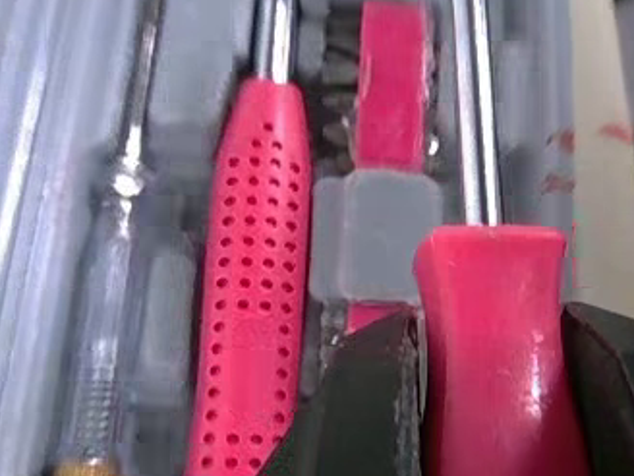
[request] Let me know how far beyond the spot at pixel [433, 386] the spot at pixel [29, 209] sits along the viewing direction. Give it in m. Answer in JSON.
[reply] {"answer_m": 0.070}
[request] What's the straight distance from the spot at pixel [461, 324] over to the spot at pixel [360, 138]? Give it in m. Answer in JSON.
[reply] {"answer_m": 0.079}
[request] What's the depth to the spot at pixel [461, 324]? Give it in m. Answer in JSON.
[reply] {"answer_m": 0.083}
